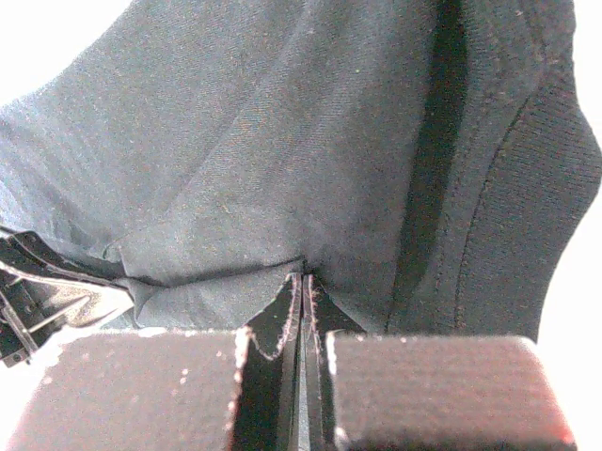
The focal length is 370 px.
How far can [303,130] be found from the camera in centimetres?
13.3

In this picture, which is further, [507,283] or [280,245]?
[280,245]

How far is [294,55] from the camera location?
118mm

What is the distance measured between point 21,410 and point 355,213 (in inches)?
4.58

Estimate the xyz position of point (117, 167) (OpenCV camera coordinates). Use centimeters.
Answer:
(-11.6, -3.9, 22.5)

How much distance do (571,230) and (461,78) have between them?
0.144ft

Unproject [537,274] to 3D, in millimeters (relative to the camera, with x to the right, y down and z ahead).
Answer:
(58, 11, 87)

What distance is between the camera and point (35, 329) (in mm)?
283

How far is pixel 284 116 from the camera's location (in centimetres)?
13.5

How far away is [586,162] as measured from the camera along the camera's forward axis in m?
0.070

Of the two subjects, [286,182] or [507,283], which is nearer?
[507,283]

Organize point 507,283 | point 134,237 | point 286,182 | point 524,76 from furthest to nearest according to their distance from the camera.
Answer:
point 134,237 → point 286,182 → point 507,283 → point 524,76

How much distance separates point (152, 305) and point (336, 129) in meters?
0.208

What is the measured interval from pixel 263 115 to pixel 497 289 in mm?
101

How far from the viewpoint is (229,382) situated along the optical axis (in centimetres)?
3.5

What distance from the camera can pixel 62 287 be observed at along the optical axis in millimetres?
289

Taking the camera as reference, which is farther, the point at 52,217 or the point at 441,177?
the point at 52,217

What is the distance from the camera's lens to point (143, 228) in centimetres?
24.1

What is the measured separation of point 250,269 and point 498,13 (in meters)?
0.151

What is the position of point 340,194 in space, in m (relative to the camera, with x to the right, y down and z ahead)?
(0.015, -0.013, 0.136)

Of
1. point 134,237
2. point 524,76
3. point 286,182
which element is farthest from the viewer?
point 134,237

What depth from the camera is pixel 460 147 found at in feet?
0.310
